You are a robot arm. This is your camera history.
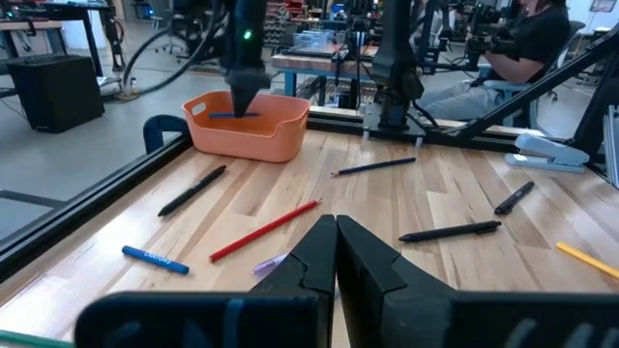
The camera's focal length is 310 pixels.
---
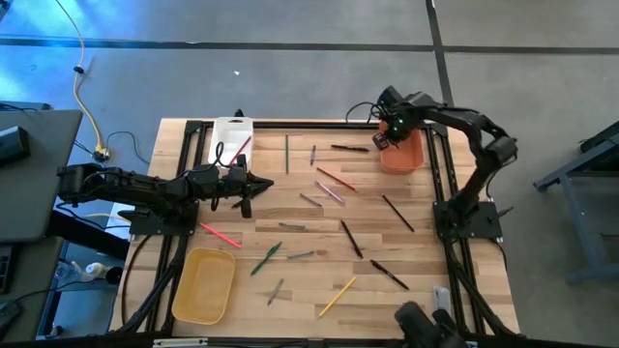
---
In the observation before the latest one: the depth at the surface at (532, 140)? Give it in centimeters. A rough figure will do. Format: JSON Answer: {"answer_cm": 56}
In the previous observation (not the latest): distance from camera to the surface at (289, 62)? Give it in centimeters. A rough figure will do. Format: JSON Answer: {"answer_cm": 160}
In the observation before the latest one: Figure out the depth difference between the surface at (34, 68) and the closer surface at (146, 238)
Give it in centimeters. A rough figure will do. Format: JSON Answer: {"answer_cm": 211}
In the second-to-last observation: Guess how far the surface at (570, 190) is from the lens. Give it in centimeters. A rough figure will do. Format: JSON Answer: {"answer_cm": 49}
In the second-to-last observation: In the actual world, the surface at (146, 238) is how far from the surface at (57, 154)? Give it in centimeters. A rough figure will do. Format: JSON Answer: {"answer_cm": 268}
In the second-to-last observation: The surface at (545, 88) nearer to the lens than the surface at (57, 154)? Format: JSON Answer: {"answer": true}
